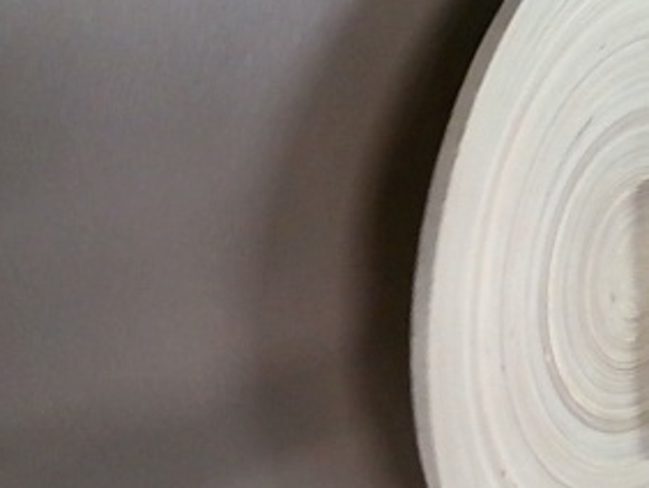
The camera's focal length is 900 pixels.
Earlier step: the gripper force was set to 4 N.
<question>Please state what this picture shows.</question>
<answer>The picture shows part of a round, off-white object with concentric rings on its face, set against a plain brownish-grey background.</answer>
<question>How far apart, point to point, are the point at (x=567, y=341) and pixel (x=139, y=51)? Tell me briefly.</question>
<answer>Roughly 19.3 cm.</answer>
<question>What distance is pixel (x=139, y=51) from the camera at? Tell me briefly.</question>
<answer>23.5 cm from the camera.</answer>
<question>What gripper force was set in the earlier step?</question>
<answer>4 N</answer>
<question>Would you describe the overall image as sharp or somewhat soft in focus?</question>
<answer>Somewhat soft</answer>
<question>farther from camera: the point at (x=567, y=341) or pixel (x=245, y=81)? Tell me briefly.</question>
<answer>My answer is the point at (x=567, y=341).</answer>
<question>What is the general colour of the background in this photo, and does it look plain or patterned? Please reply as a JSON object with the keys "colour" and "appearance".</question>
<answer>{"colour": "brownish grey", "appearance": "plain"}</answer>
